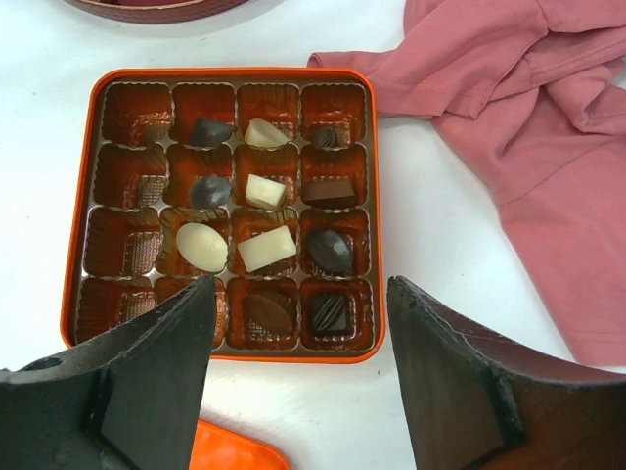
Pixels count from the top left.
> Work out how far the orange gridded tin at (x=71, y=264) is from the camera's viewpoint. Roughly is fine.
Approximately 9 inches.
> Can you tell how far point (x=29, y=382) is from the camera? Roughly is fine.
Approximately 2 inches.
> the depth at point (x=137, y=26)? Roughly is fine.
Approximately 14 inches.
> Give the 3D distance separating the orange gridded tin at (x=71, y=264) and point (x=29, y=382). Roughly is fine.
Approximately 8 inches.
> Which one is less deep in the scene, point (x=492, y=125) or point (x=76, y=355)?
Point (x=76, y=355).
